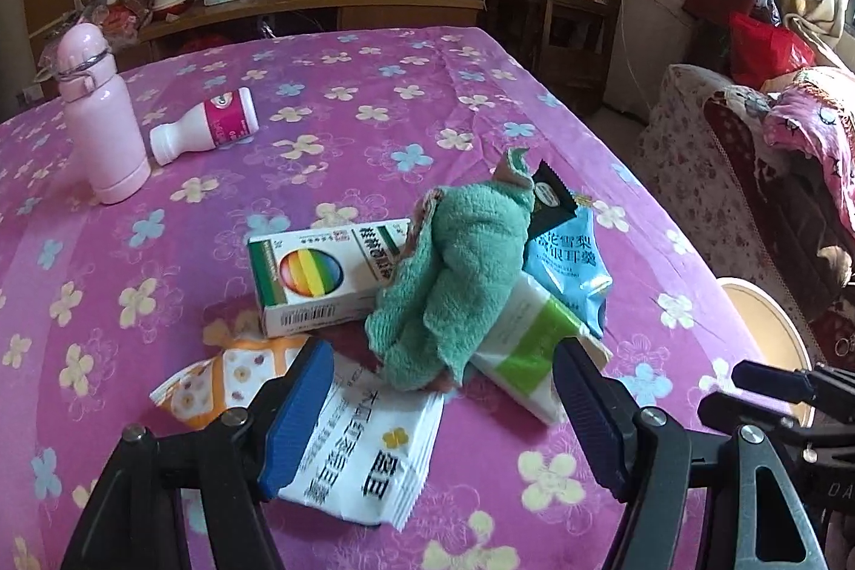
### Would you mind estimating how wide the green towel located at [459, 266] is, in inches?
Approximately 2.1 in.

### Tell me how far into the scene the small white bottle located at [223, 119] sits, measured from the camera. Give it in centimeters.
The camera is 28.7 cm from the small white bottle located at [223, 119].

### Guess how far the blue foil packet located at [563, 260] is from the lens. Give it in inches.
9.3 in, roughly.

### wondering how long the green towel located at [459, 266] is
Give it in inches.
That's around 5.1 in.

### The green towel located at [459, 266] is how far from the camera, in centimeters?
Somewhere near 16.7 cm.

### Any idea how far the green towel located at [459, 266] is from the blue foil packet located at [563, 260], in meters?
Estimated: 0.100 m.

